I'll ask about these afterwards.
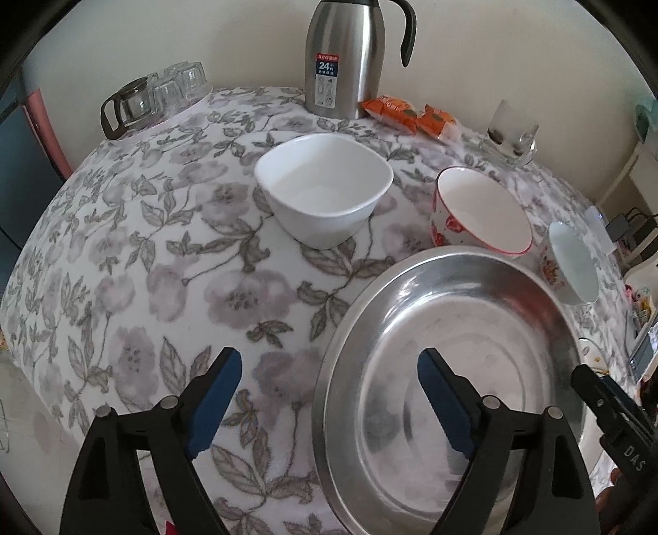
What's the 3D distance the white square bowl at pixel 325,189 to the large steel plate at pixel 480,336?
approx. 8.4 in

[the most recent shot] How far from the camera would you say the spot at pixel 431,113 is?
approx. 12.7 in

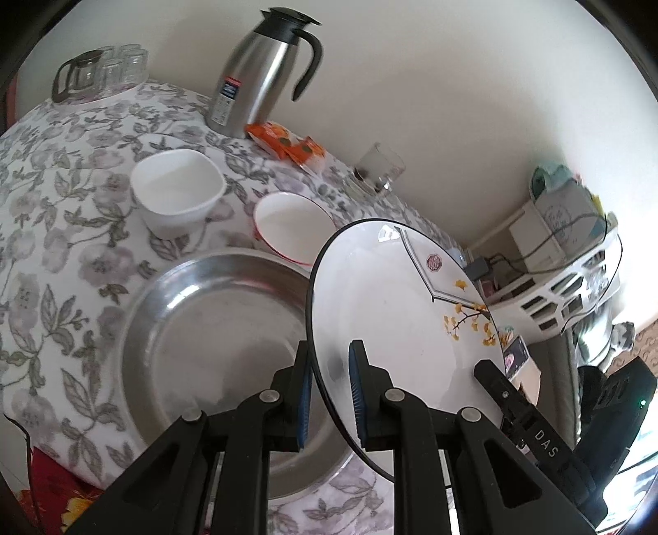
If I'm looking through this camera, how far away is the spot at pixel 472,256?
approx. 28.9 in

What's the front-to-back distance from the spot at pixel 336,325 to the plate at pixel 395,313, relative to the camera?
approx. 1.4 in

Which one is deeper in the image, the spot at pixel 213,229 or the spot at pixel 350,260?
the spot at pixel 213,229

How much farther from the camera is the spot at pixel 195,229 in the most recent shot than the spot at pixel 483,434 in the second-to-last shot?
9.0 in

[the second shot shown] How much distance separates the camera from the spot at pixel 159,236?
approx. 9.6 in

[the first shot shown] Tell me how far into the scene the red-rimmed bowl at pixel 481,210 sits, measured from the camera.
approx. 9.8 in

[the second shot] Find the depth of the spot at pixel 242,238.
approx. 12.5 in

